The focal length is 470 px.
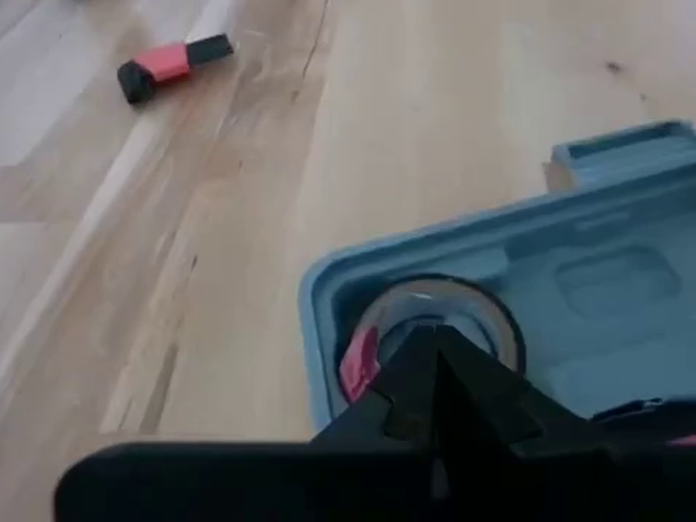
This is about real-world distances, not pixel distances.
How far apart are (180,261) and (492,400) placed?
0.131 meters

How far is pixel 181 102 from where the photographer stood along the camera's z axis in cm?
23.3

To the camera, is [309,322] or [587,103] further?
[587,103]

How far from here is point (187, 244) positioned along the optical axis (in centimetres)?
17.4

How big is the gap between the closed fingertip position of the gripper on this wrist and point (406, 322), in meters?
0.017

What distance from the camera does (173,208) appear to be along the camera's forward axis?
187mm

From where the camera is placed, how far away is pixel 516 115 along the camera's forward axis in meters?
0.187

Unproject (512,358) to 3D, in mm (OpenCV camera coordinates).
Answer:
(40, 24, 111)

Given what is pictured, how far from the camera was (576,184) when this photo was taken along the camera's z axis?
14.0 centimetres

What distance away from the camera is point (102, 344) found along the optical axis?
15.4 cm

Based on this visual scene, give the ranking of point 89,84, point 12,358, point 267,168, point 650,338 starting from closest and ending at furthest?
point 650,338 → point 12,358 → point 267,168 → point 89,84

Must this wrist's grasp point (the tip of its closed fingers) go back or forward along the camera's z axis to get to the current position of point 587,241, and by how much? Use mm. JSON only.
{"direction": "forward", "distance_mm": 26}

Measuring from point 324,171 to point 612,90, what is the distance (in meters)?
0.125

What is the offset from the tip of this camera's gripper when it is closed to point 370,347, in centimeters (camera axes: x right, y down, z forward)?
(-1.4, 0.2, 1.1)

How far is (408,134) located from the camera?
0.191 m

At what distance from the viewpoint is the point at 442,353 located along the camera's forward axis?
8.8 centimetres

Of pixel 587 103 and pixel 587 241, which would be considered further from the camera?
pixel 587 103

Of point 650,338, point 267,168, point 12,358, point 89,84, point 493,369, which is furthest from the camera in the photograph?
point 89,84

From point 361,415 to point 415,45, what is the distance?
0.214 m

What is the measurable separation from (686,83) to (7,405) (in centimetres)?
27.0

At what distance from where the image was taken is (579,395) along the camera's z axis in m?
0.109

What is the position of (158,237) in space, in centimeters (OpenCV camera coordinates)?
(-6.9, -0.9, 17.9)

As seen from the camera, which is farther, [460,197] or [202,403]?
[460,197]

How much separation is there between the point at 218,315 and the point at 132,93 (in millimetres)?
141

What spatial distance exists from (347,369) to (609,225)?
0.086 metres

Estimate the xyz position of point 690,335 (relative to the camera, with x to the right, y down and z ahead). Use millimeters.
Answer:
(89, 19, 114)

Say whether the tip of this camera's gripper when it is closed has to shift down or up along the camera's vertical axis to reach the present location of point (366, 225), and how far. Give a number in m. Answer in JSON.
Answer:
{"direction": "up", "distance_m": 0.032}
